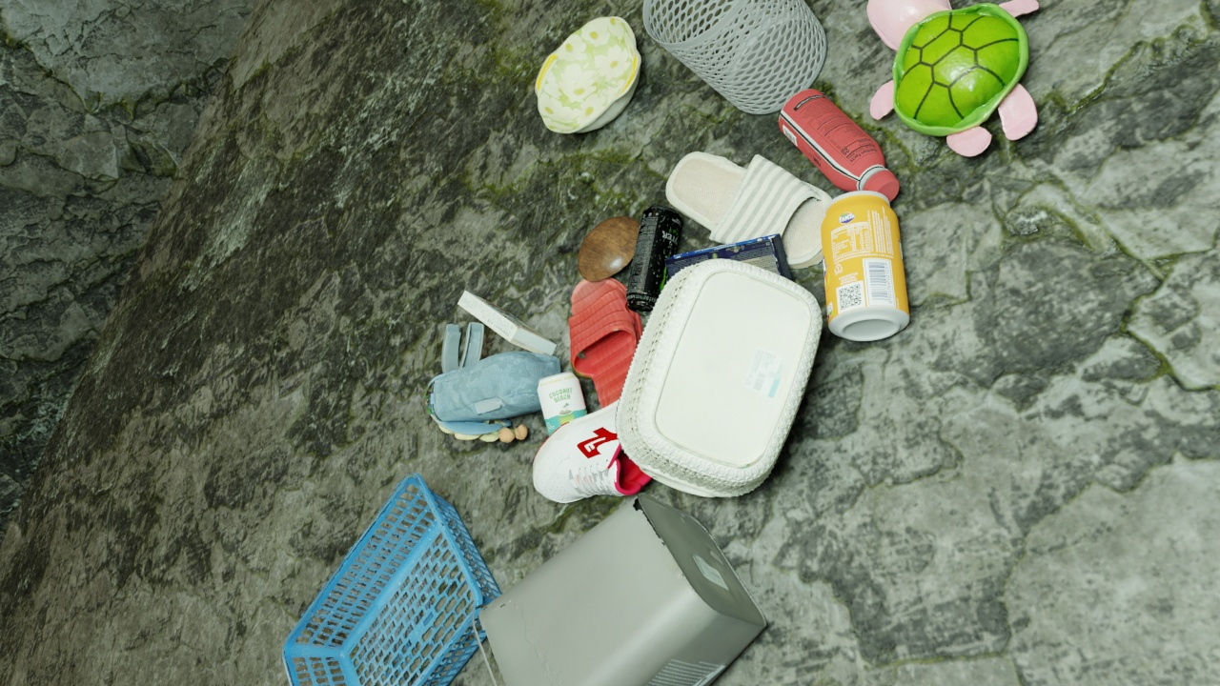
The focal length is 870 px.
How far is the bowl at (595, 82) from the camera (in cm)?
130.7
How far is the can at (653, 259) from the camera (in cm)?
112.0
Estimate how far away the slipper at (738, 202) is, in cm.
105.7
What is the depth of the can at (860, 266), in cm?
90.3
